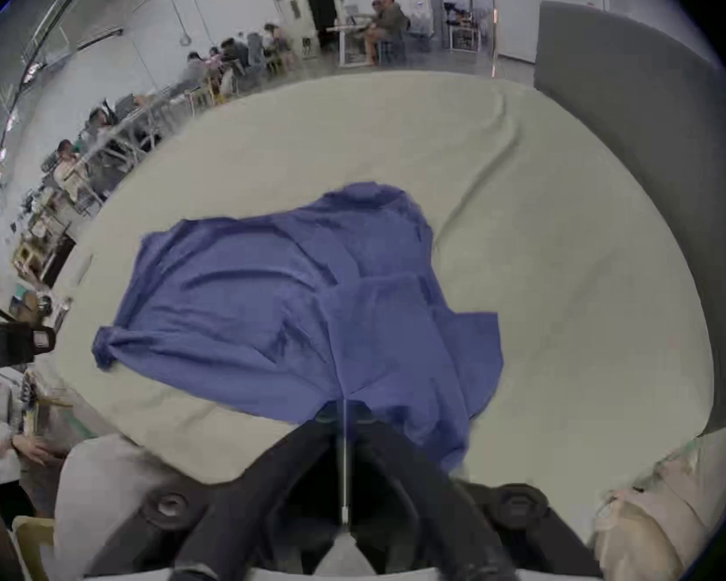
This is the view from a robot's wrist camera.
What depth would a depth sensor at the camera report for the point at (x=268, y=340), in inches?
The point at (x=268, y=340) sits about 10.4 in away.
Compute the norm of the vector from the point at (x=286, y=324) to the point at (x=268, y=340). (in inches)
I'd say 1.1 in.
Check whether the distance from the camera to the point at (x=372, y=379) is below 3 in. Reply YES or NO.
NO.
Does the point at (x=421, y=397) lie farther from the camera than the point at (x=185, y=299)? Reply YES or NO.
NO.
how far apart the point at (x=372, y=379) and the point at (x=527, y=452)
(in inches)
roughly 7.1 in
Depth of the point at (x=527, y=452) from the viewer, in inches?
That's 6.9 in.
